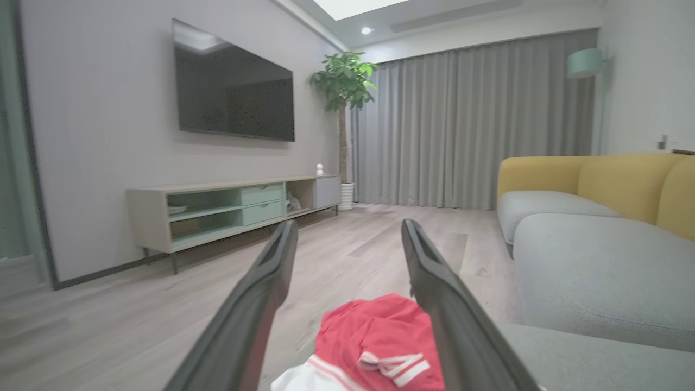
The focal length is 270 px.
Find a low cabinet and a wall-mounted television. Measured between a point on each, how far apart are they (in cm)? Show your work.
Low cabinet: pixel (228, 206), depth ≈ 195.4 cm
Wall-mounted television: pixel (233, 98), depth ≈ 211.7 cm
Gap in the image plane ≈ 86.8 cm
Depth gap = 211.7 − 195.4 = 16.3 cm
Distance = √(gap in the image plane² + depth gap²) = √(86.8² + 16.3²) = 88.3 cm
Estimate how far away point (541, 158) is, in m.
2.465
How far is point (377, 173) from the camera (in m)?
4.039
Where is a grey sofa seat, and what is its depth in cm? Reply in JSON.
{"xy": [597, 358], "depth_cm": 33.1}
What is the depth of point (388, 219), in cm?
292.8
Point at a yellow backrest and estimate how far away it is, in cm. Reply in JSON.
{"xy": [597, 180], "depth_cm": 187.6}
